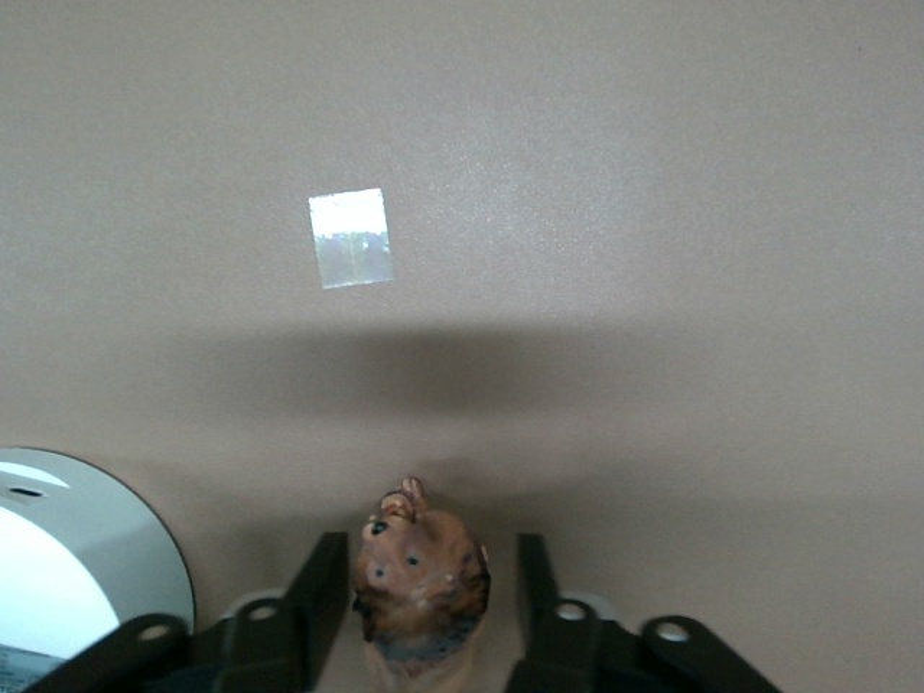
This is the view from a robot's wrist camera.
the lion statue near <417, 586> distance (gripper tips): 4.2 centimeters.
